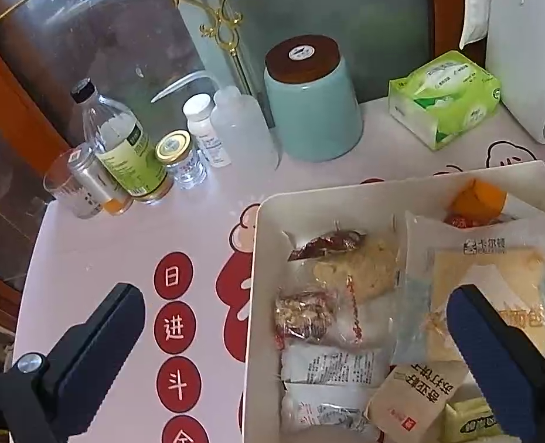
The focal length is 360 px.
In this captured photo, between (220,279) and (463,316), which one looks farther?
(220,279)

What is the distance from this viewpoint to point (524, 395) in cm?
5.9

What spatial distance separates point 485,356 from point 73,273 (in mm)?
532

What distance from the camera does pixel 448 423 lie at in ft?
0.793

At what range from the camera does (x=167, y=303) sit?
41.0 cm

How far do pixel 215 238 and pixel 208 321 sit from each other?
4.21 inches

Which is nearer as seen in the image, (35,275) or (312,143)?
(312,143)

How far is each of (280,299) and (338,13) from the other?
0.370m

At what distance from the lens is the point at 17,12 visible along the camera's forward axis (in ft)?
1.058

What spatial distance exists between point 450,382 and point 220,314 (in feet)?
0.801

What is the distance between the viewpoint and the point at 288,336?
1.025 ft

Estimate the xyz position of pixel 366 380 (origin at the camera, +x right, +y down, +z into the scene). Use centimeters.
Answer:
(7.4, 13.1, 26.6)

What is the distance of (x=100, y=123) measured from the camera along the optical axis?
403 mm

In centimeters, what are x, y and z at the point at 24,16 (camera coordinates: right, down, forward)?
(-33.0, -25.3, 33.0)

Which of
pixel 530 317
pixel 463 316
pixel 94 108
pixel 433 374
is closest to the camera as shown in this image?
pixel 463 316

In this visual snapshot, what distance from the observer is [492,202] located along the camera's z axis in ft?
0.927

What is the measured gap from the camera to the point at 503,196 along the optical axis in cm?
28.2

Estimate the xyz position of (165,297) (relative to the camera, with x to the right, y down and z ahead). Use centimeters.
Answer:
(-12.8, 9.3, 41.5)

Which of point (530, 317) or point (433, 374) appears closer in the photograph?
point (530, 317)

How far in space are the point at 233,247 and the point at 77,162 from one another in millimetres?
244

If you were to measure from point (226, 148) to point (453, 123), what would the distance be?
28.1 cm

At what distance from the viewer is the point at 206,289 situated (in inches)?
16.03

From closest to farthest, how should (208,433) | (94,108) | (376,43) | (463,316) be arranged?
(463,316)
(208,433)
(94,108)
(376,43)
